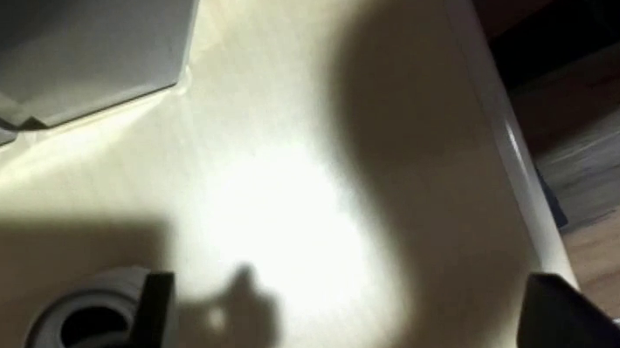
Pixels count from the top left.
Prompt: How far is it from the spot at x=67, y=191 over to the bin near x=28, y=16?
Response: The spot at x=67, y=191 and the bin near x=28, y=16 sit about 0.193 m from each other.

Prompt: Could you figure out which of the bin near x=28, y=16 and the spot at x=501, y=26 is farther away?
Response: Measured from the camera, the farther of the bin near x=28, y=16 and the spot at x=501, y=26 is the spot at x=501, y=26.

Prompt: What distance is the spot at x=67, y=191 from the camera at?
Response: In camera coordinates, the spot at x=67, y=191 has a depth of 0.361 m.

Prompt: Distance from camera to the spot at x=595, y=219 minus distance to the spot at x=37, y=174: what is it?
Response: The spot at x=595, y=219 is more remote from the camera than the spot at x=37, y=174 by 0.940 m.

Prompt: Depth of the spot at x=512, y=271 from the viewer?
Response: The scene depth at the spot at x=512, y=271 is 0.414 m.

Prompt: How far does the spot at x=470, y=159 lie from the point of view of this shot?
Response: In this image, the depth of the spot at x=470, y=159 is roughly 0.416 m.

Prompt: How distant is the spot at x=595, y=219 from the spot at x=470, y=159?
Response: A string stretched from the spot at x=470, y=159 to the spot at x=595, y=219 would measure 0.991 m.

